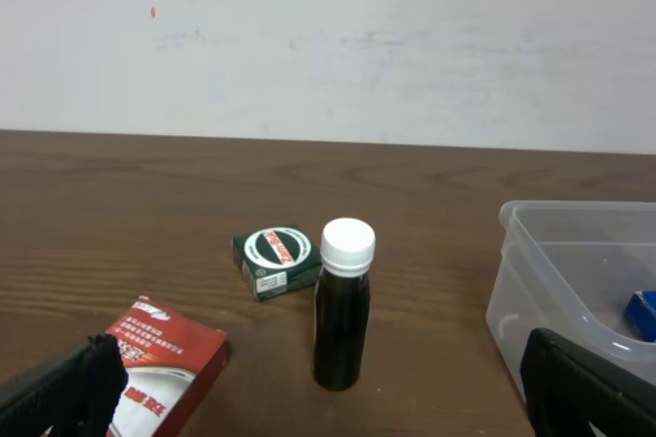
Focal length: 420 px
- Is the bottle at x=349, y=239 located at a straight-line distance greater than 20 cm from the gripper's fingertips? Yes or no?
- No
- After the gripper moves 11 cm in its pointing direction, are the fingertips beyond the point level with the small green box at x=276, y=255? Yes or no?
- No
- Horizontally in the frame, is the hand to the right or left of the small green box at x=276, y=255?
- Right
